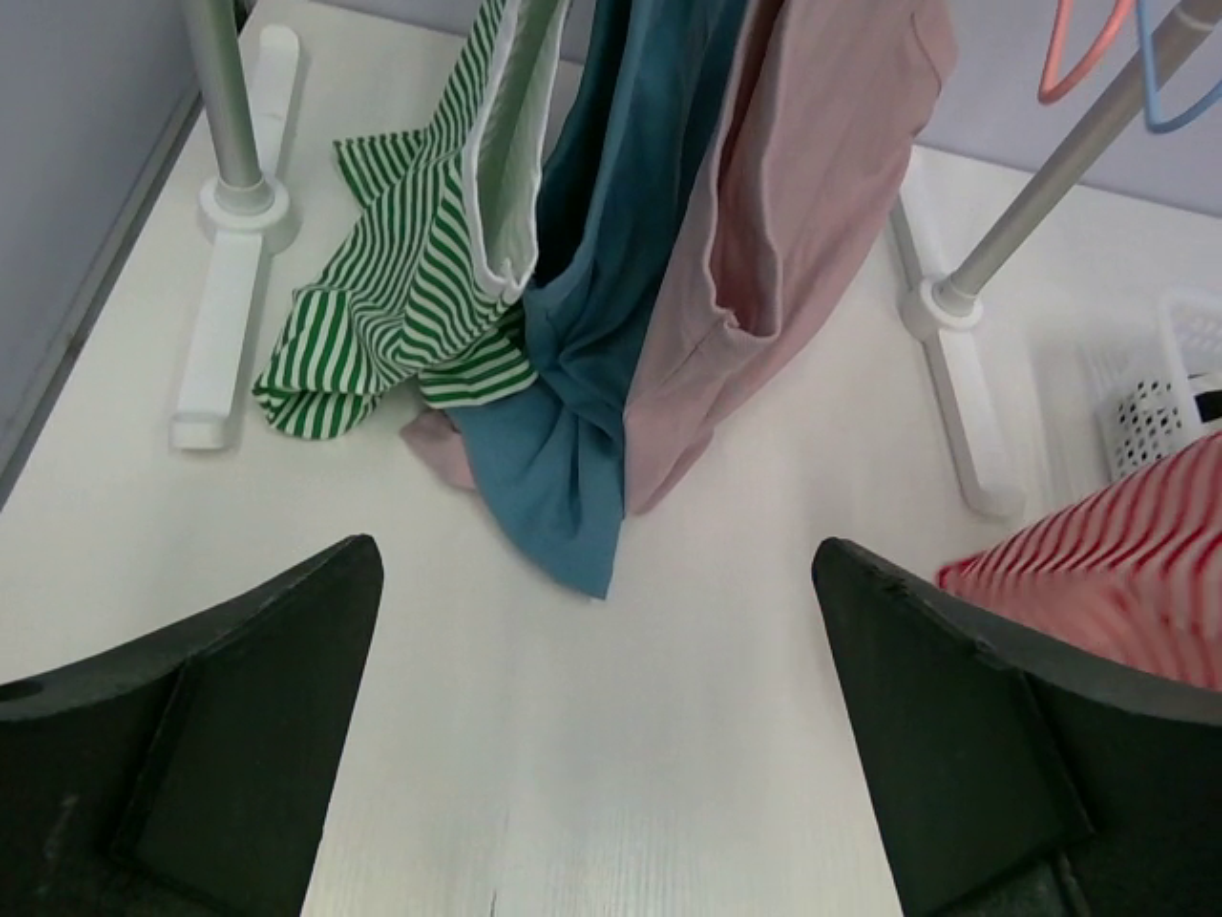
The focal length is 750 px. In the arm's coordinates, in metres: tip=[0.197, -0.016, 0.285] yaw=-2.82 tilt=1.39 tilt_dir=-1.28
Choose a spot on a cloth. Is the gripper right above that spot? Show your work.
Cloth: at (422, 285)
Spot straight below the gripper: (496, 762)
Error right in the picture: about -0.058 m
Error up in the picture: about 0.165 m
Picture right, in the arm's axes = (cos(yaw), sin(yaw)) = (cos(-2.82), sin(-2.82)) = (-0.949, -0.316)
Picture up, in the arm's axes = (-sin(yaw), cos(yaw)) = (0.316, -0.949)
Move = error right * picture right + error up * picture up = -0.058 * (-0.949, -0.316) + 0.165 * (0.316, -0.949) = (0.107, -0.138) m
New position = tip + move = (0.197, -0.016) + (0.107, -0.138) = (0.304, -0.154) m
Distance to move = sqrt(0.107^2 + (-0.138)^2) = 0.175 m
Lined up (within 0.02 m)? 0.175 >= 0.02, so no
